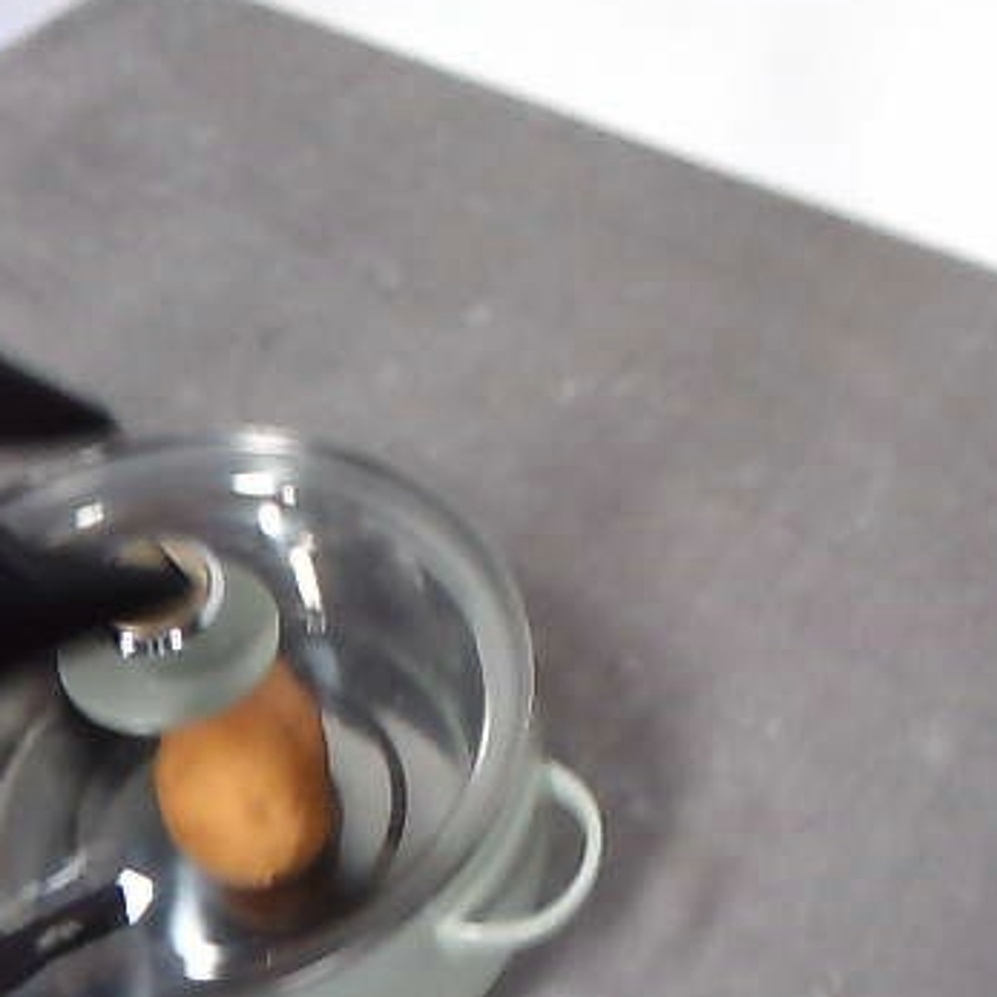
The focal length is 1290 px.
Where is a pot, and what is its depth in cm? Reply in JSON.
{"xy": [435, 989], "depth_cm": 45.0}
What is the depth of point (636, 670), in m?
0.621
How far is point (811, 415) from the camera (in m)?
0.717
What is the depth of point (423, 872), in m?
0.417
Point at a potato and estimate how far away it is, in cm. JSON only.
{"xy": [251, 791], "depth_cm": 46.8}
